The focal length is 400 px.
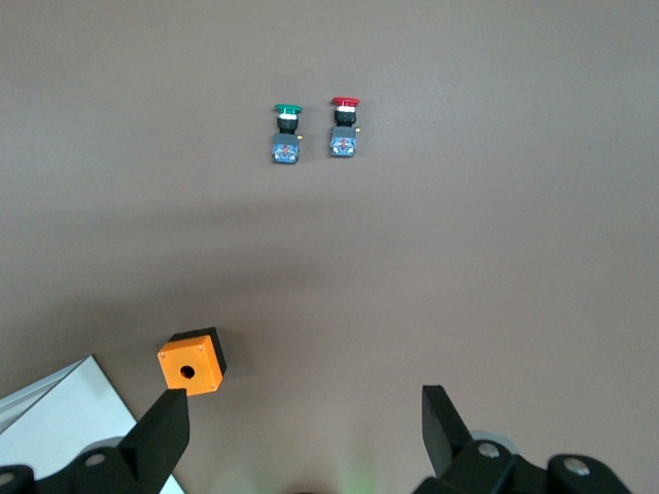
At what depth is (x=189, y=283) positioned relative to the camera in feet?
2.043

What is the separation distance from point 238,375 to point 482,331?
0.407 meters

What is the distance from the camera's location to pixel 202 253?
2.007 ft

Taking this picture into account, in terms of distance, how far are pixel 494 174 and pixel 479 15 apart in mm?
216

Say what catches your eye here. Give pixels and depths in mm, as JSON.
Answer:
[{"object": "orange cube", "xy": [192, 361], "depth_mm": 587}]

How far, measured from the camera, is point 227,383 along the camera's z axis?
0.664 m

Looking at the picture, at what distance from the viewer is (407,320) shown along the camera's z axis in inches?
25.17

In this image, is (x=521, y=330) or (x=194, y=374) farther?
(x=521, y=330)

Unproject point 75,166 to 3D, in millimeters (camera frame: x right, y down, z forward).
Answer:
(-376, -121, 580)

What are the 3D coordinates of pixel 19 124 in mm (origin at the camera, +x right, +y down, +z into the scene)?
(-448, -179, 565)

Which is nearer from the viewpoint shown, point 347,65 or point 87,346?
point 347,65

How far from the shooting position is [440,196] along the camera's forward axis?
59.2cm

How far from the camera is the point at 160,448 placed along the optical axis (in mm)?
126

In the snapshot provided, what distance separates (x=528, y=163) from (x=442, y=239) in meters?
0.166

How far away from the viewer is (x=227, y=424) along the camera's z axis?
68.4cm

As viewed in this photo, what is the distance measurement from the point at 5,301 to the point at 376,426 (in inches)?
25.13

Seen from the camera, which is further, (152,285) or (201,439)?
(201,439)

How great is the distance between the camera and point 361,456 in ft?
2.301
